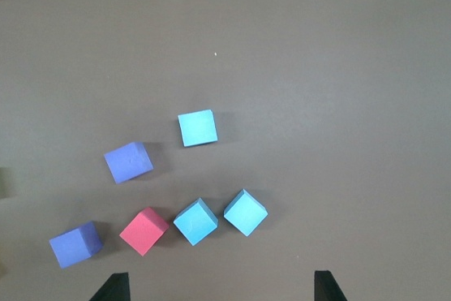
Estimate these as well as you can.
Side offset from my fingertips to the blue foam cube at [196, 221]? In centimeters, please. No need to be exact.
7 cm left

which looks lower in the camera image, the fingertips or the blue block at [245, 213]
the fingertips

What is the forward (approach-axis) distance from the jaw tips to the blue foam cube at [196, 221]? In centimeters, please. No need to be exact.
about 42 cm

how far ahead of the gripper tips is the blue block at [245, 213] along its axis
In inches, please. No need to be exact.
about 17 in

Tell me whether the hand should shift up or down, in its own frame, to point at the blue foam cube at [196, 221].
down

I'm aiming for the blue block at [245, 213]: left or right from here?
right

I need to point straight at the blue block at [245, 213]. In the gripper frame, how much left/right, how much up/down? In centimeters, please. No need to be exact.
2 cm right, 9 cm down

